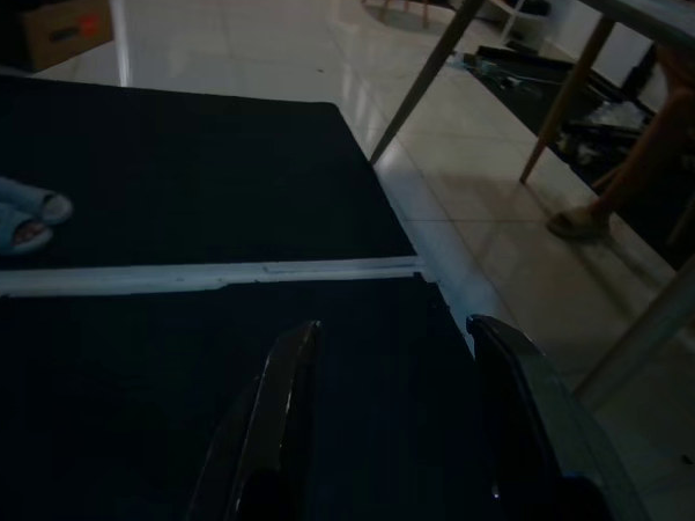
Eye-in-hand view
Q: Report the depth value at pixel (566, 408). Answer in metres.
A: Depth: 0.074 m.
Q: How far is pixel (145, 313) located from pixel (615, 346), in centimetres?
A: My estimate is 51.4 cm.
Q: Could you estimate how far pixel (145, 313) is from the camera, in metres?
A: About 0.552 m from the camera.
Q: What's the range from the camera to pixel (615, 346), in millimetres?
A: 440 mm or so.
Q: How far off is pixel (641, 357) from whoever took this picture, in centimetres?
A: Depth: 42.2 cm.
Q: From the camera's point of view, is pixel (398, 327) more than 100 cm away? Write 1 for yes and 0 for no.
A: 0
